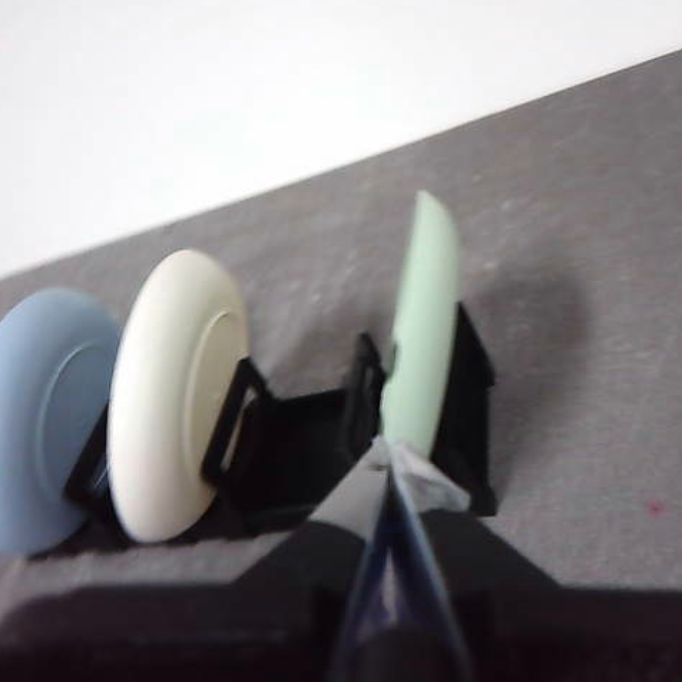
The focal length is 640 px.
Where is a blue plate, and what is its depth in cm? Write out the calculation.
Position in the image: (37, 391)
Edges: (6, 552), (56, 288)
Apparent span = √((56 - 6)² + (552 - 288)²) = 269 px
Physical span ≈ 18.2 cm
Depth = focal length × physical span / apparent span = 640 × 18.2 / 269 = 43.3 cm
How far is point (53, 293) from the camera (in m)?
0.464
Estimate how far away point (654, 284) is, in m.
0.477
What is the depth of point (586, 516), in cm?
37.7
